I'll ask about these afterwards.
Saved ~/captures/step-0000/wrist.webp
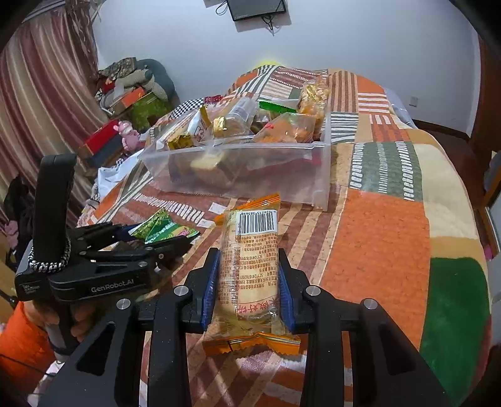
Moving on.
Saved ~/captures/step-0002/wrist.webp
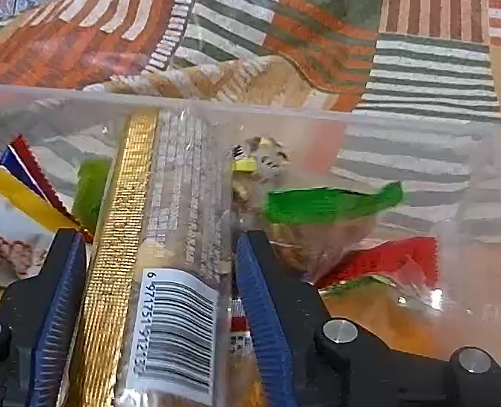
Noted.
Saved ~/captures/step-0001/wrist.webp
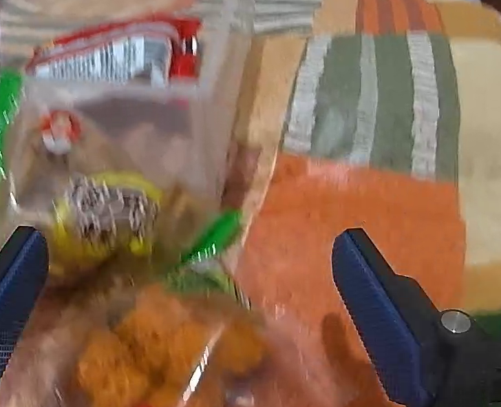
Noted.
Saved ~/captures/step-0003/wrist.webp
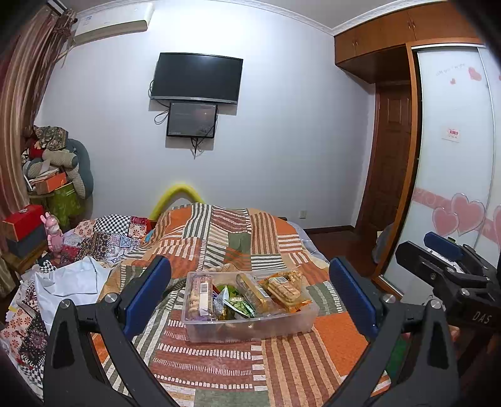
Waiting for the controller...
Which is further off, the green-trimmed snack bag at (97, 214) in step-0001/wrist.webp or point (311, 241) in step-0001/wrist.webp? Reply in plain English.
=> Point (311, 241) in step-0001/wrist.webp, I'd say.
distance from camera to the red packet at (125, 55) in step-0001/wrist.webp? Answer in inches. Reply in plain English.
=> It's roughly 8.2in from the lens.
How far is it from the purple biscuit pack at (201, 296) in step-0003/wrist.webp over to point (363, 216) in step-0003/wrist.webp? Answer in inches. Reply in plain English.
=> About 94.0in.
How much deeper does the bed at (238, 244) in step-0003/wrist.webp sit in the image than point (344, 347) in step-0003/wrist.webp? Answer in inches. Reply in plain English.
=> Roughly 19.8in.
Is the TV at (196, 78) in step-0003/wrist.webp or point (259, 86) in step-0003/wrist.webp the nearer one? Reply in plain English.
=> That's the TV at (196, 78) in step-0003/wrist.webp.
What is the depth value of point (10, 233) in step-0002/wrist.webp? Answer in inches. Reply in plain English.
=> Its depth is about 5.8in.
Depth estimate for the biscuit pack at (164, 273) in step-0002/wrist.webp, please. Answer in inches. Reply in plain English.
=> Its depth is about 4.4in.
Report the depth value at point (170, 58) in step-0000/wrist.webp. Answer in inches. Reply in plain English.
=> Maybe 49.2in.
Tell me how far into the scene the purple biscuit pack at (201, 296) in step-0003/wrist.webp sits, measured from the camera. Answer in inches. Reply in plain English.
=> About 12.7in.
